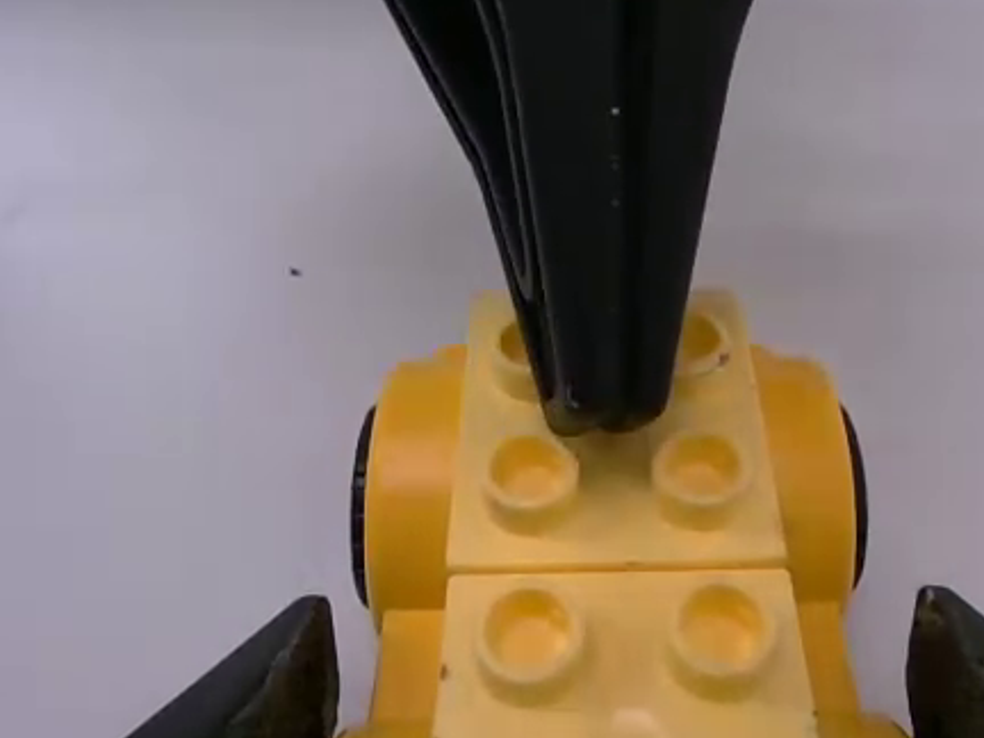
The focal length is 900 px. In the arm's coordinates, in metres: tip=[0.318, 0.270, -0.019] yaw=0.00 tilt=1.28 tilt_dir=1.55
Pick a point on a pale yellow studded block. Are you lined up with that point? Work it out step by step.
Pale yellow studded block: at (627, 711)
Going straight down, the gripper lands at: (628, 645)
Gap right in the picture ~ -0.001 m
Gap up in the picture ~ -0.015 m
Picture right, in the arm's axes = (cos(yaw), sin(yaw)) = (cos(0.00), sin(0.00)) = (1.000, 0.000)
Picture up, in the arm's axes = (-sin(yaw), cos(yaw)) = (0.000, 1.000)
Move = gap right * picture right + gap up * picture up = -0.001 * (1.000, 0.000) + (-0.015) * (0.000, 1.000) = (-0.001, -0.015) m
Goal = tip + move = (0.318, 0.270) + (-0.001, -0.015) = (0.317, 0.255) m
Length of the move = sqrt((-0.001)**2 + (-0.015)**2) = 0.015 m
Lined up (within 0.02 m)? 0.015 < 0.02, so yes
